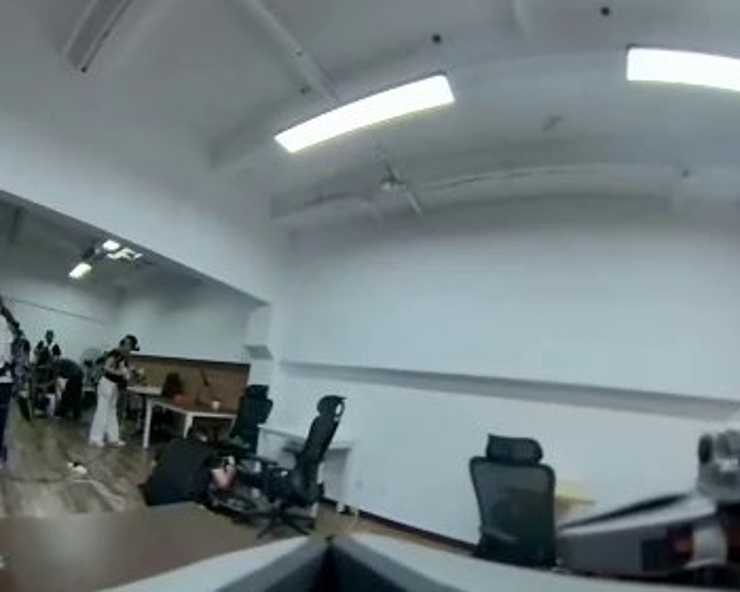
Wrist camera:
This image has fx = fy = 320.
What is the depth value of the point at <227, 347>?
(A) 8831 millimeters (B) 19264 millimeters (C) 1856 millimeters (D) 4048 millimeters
D

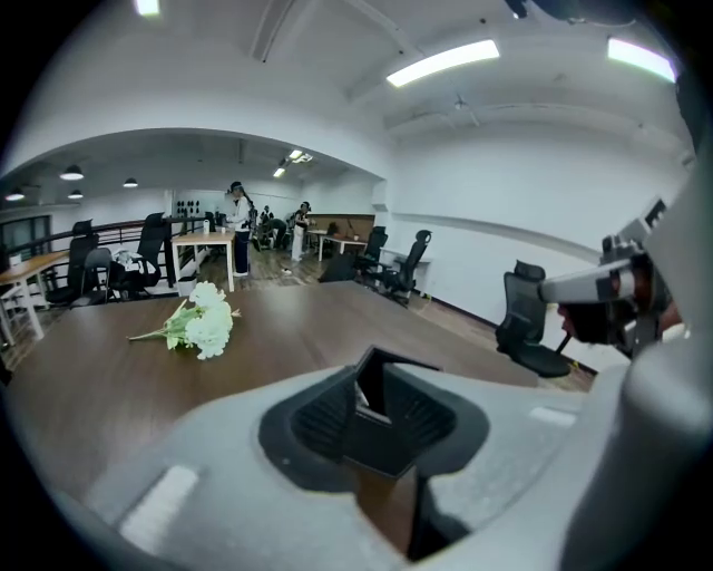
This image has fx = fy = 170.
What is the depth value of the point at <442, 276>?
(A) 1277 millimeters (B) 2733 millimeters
B

